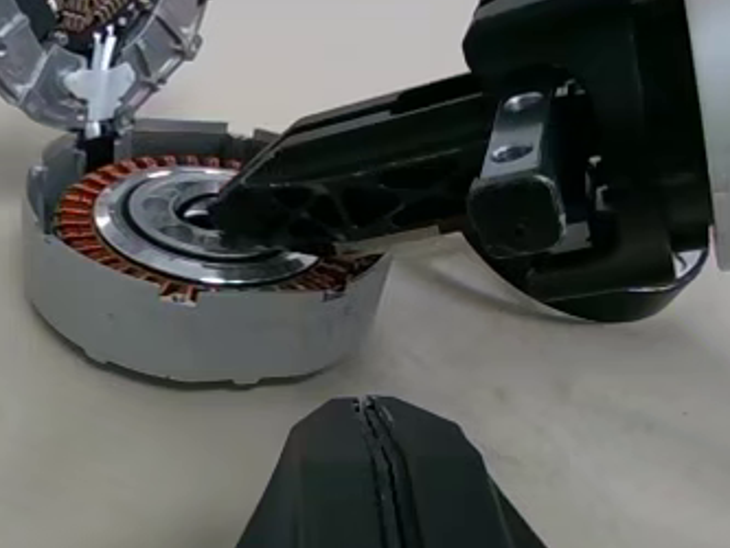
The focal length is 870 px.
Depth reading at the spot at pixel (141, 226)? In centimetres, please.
20.6
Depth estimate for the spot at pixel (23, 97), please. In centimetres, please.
21.1
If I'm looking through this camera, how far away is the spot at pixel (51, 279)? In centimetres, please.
19.2
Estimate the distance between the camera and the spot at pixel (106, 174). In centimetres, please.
23.2
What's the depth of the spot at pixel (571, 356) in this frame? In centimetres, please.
24.2
